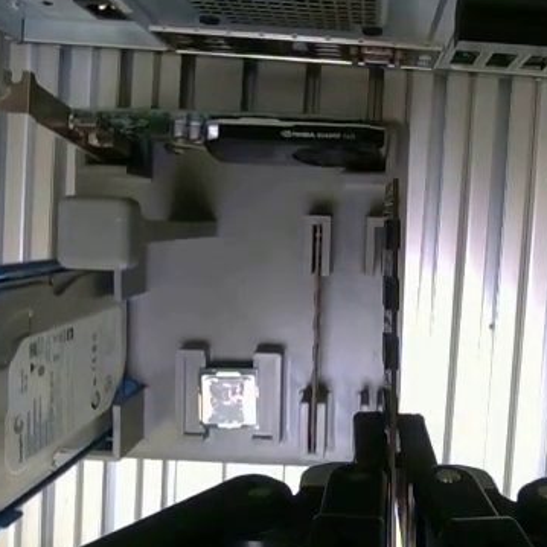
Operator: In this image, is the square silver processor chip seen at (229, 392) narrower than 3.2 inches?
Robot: yes
